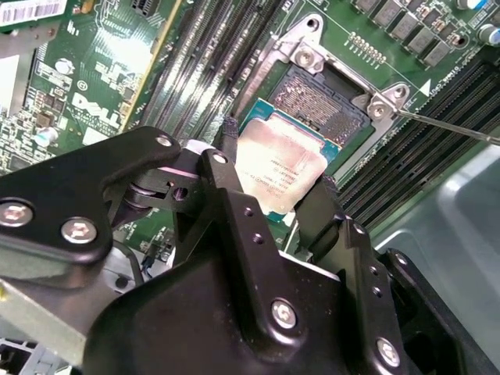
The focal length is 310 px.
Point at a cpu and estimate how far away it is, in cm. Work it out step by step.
Location: (282, 160)
Edges: (238, 138), (311, 186)
Size in pixels = sqrt((311 - 238)**2 + (186 - 138)**2) = 87 px
Actual size ~ 4.2 cm
Depth = focal length * actual size / size in pixels = 310 * 4.2 / 87 = 15.0 cm
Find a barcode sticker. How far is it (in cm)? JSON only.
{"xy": [30, 12], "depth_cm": 10.0}
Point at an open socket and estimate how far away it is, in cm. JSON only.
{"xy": [323, 101], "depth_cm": 15.8}
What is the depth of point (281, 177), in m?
0.147
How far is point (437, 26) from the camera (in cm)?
13.7
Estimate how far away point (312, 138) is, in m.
0.145
